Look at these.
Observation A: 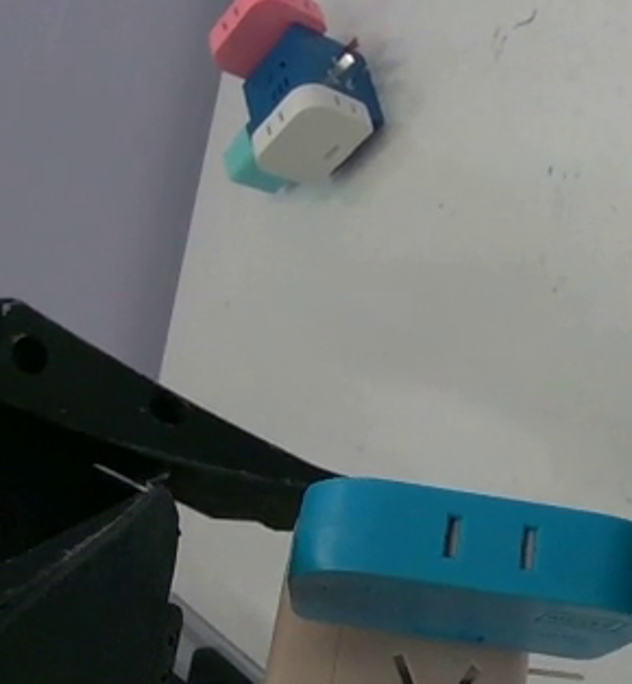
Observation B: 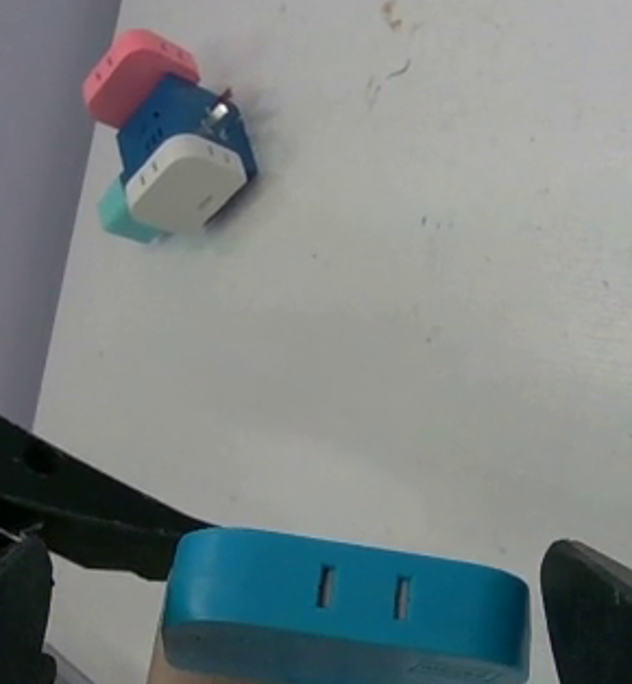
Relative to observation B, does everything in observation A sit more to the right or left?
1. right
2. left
1
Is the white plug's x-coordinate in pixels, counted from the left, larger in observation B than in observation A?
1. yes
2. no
2
